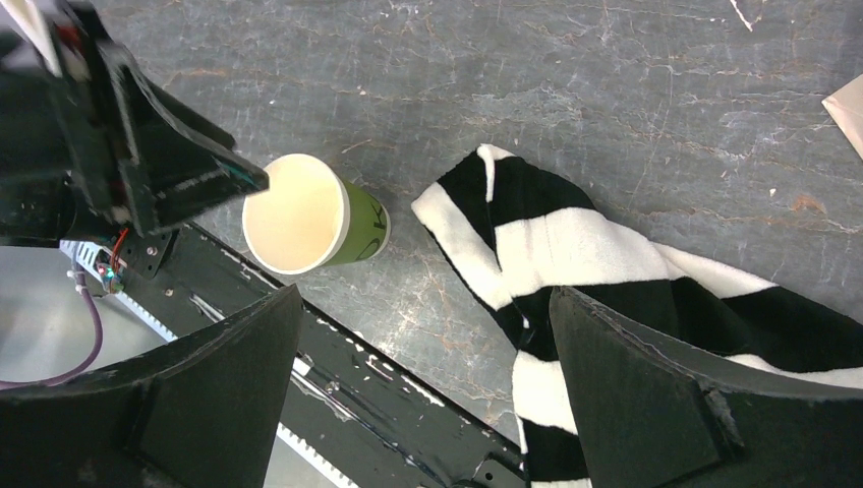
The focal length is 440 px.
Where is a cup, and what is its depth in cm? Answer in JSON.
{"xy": [315, 223], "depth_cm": 33.0}
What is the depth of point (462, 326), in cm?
38.5
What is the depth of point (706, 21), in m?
0.34
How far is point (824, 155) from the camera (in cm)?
30.5
